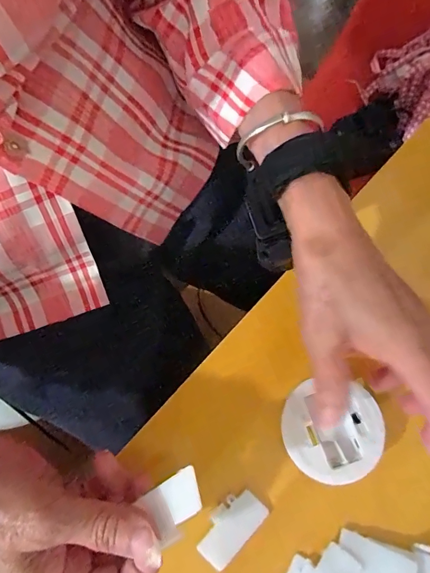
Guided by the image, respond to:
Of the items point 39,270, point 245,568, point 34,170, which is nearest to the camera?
point 34,170

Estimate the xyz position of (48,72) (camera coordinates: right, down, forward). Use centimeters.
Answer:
(-9.7, -12.5, 22.7)

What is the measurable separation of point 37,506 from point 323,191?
218mm

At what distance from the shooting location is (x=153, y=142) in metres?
0.301

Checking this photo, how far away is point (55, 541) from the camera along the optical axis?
0.185 meters

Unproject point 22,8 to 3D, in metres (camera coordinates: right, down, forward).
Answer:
(-0.078, -0.113, 0.158)

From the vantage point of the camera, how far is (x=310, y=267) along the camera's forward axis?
0.208 meters

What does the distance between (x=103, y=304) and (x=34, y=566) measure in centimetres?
18.0

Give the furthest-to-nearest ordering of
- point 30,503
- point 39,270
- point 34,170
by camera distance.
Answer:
point 39,270 > point 34,170 > point 30,503

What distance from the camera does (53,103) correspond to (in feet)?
0.757

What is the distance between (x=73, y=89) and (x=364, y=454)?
0.296 m

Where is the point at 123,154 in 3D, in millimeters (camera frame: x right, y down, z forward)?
(-64, -93, 273)

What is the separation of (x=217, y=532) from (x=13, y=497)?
131mm

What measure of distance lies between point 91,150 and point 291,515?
0.276 meters

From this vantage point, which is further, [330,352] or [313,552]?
[313,552]

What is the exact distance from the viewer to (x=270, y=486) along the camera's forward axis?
10.34 inches

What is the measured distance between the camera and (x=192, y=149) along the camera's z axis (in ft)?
1.046

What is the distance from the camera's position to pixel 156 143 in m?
0.302

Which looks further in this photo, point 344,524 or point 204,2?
point 344,524

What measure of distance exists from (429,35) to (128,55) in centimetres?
45.4

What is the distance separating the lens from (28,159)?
22.8 cm

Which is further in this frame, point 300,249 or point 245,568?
point 245,568

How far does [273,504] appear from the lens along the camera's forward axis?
0.858ft
